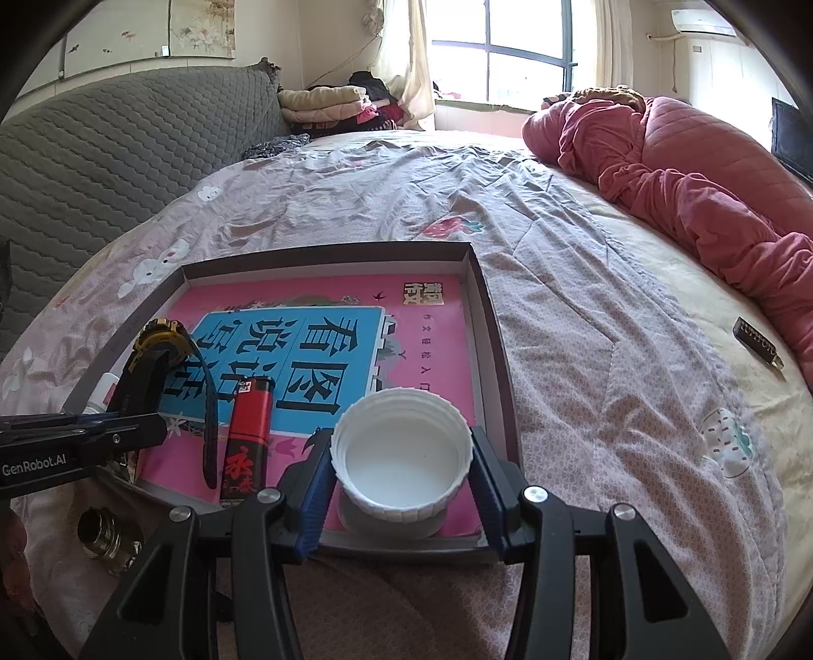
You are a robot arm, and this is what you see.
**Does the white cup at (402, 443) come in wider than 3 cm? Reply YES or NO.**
YES.

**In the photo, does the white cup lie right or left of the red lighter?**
Right.

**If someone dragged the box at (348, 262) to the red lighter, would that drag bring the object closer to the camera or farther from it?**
Closer.

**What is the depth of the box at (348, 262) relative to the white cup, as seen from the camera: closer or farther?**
Farther.

